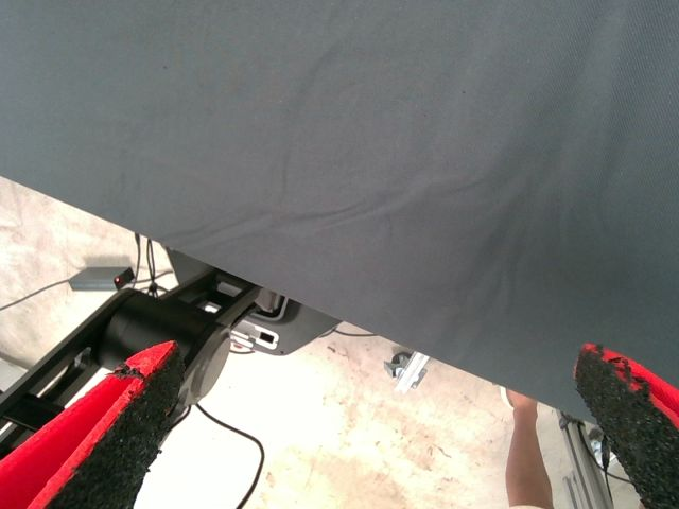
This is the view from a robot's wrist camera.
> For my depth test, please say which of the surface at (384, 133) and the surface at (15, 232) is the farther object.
The surface at (15, 232)
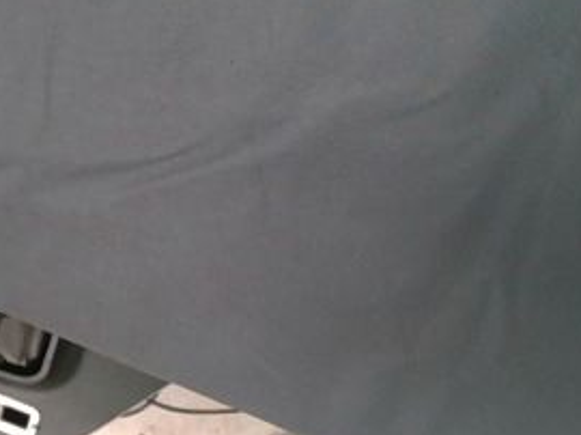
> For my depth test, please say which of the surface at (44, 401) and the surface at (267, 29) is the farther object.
The surface at (44, 401)
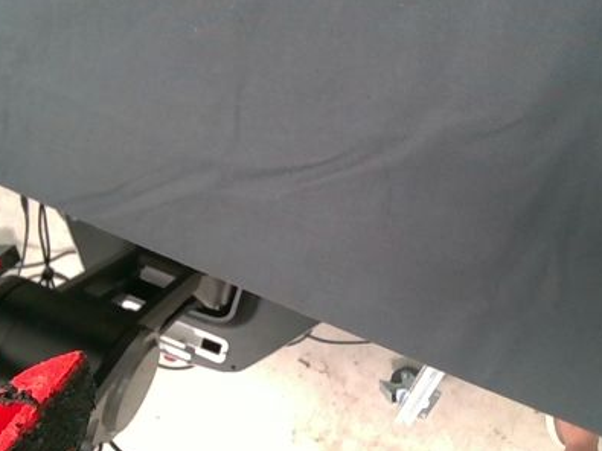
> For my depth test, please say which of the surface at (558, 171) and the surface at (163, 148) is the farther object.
The surface at (163, 148)
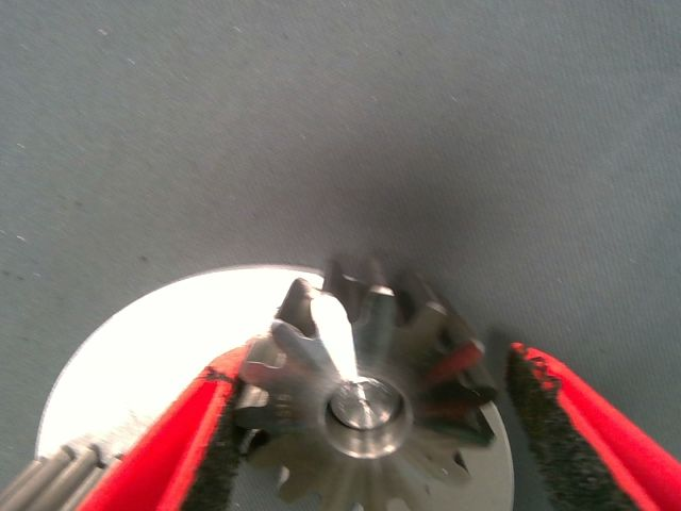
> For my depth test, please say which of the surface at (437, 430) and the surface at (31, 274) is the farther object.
The surface at (31, 274)
